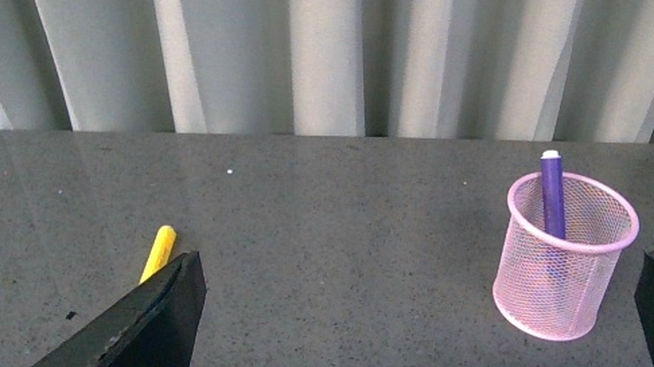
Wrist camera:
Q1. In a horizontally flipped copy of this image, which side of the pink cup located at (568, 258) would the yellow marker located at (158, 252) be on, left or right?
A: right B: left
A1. A

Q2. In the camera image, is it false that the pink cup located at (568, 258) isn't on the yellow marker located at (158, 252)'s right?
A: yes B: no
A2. A

